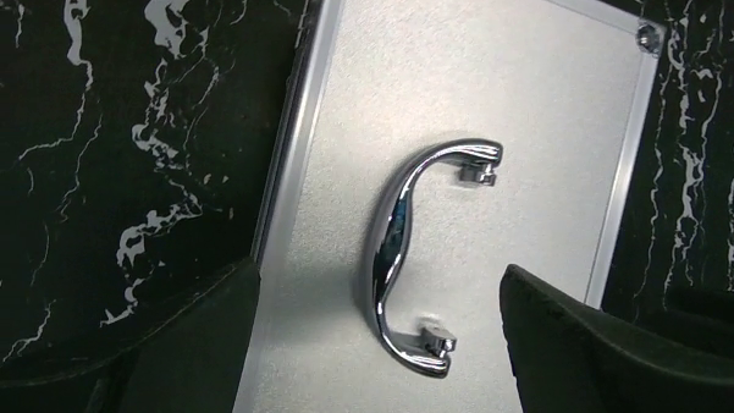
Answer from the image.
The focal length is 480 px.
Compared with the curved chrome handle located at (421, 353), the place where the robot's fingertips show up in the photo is higher.
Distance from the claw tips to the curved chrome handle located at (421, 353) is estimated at 6 cm.
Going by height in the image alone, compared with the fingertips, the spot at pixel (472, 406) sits lower.
